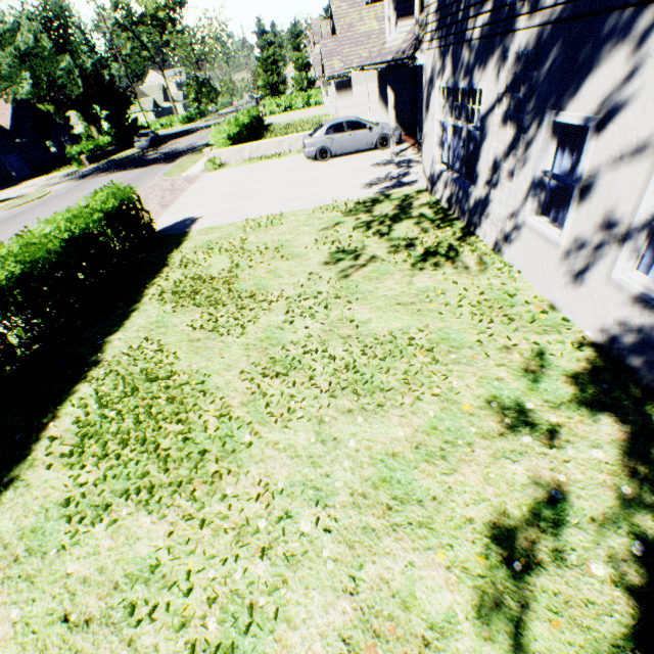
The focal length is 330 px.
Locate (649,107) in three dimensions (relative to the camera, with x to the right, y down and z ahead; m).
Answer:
(3.23, -2.19, 3.27)

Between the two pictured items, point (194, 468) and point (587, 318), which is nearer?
point (194, 468)

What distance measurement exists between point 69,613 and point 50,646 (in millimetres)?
221

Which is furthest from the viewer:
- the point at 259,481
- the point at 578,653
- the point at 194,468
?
the point at 194,468

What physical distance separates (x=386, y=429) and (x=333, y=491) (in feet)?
3.14

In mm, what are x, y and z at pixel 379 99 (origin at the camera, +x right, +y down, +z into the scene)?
(2837, -12255, 17625)

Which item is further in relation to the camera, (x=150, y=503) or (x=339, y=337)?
(x=339, y=337)

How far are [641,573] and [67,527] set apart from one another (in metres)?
5.52

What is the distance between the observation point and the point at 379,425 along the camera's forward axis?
13.3 feet

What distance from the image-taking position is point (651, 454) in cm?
327

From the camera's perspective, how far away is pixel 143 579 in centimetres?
310

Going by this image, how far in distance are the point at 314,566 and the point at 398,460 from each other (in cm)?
133

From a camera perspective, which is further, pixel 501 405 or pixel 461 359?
pixel 461 359

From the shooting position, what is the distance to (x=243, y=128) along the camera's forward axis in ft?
83.5

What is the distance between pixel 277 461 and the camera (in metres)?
3.89

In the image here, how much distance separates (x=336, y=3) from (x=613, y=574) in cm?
3268

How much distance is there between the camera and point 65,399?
5.43 m

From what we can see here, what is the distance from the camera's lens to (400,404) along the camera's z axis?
4188 mm

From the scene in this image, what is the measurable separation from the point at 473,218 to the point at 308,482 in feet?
22.4

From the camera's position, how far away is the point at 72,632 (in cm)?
291

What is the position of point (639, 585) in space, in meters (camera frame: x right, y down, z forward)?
(2.43, 2.01, 2.55)

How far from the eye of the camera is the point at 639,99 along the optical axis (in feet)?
11.0

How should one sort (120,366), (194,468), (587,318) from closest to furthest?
(194,468), (587,318), (120,366)
